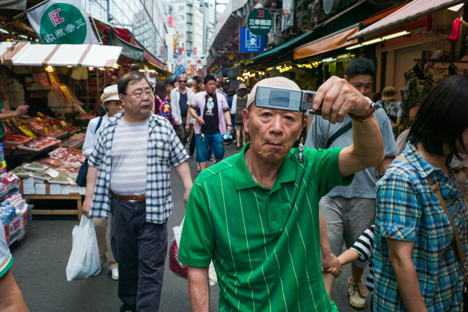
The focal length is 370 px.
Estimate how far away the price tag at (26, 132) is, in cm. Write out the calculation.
Opposite edges: (20, 125), (34, 138)
Actual size ≈ 33.1 cm
Size in pixels = √((34 - 20)² + (138 - 125)²) = 19 px
Distance from the camera = focal length × actual size / size in pixels = 370 × 33.1 / 19 = 644.6 cm
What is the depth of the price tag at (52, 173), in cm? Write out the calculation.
Opposite edges: (45, 170), (57, 175)
Actual size ≈ 20.9 cm
Size in pixels = √((57 - 45)² + (175 - 170)²) = 13 px
Distance from the camera = focal length × actual size / size in pixels = 370 × 20.9 / 13 = 594.8 cm
